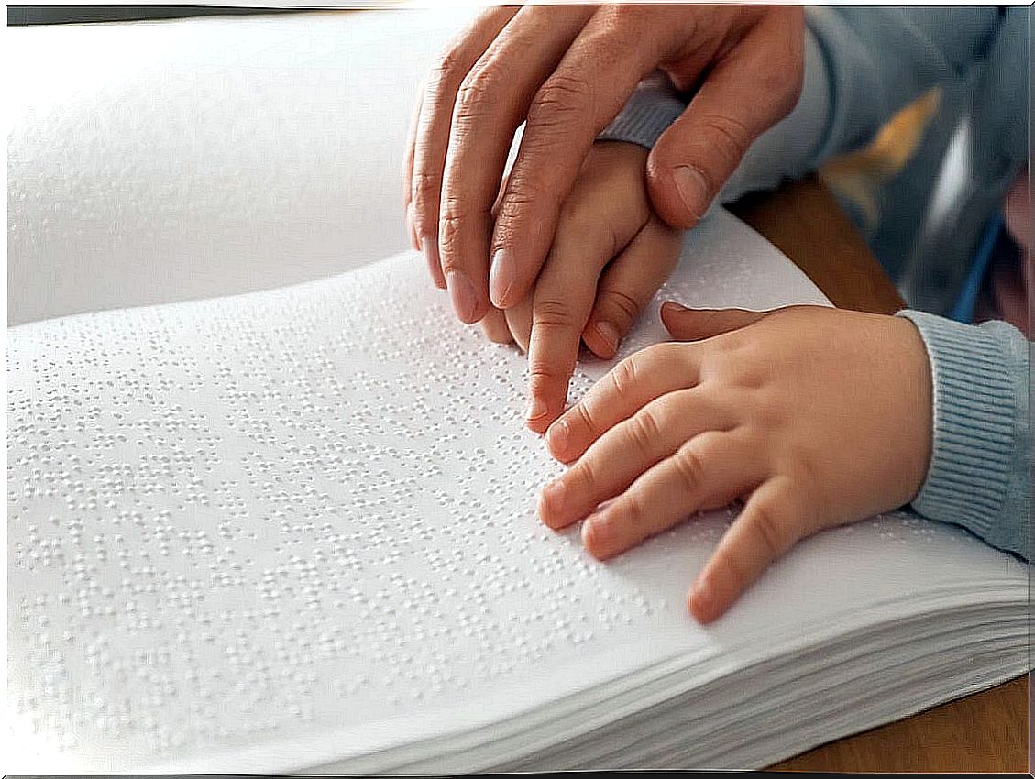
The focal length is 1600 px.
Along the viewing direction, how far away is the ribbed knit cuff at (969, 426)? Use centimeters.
45.7
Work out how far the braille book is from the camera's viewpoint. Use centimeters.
44.1
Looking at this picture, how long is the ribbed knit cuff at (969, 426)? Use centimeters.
6.1
